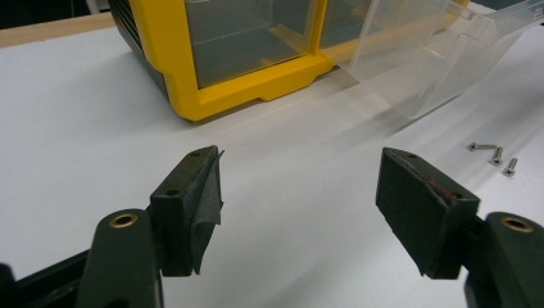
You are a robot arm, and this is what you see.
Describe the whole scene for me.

The view looks past two black gripper jaws, held apart, onto a white tabletop. Behind them is a yellow-framed organizer with clear fronts, and a transparent drawer is pulled out on the right. A few small metal screws lie loose on the table at the right.

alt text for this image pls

Open black gripper above a white table with loose screws and a yellow storage cabinet.

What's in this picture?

A black two-jaw gripper is open over a white surface, with a yellow-framed cabinet, a clear plastic drawer sticking out of it and a few small screws nearby.

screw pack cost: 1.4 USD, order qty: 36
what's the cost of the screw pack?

The screw pack costs 1.4 USD.

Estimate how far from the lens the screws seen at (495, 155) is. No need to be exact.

roughly 22 centimetres

